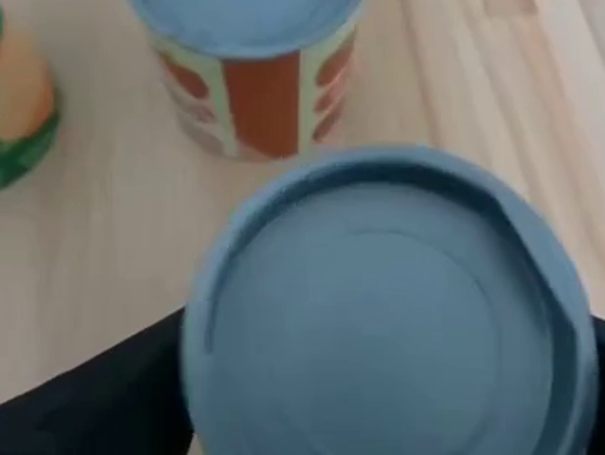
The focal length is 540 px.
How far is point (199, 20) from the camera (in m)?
0.140
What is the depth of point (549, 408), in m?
0.083
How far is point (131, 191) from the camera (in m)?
0.188
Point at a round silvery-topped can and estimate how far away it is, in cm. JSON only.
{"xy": [390, 345], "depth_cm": 8.6}
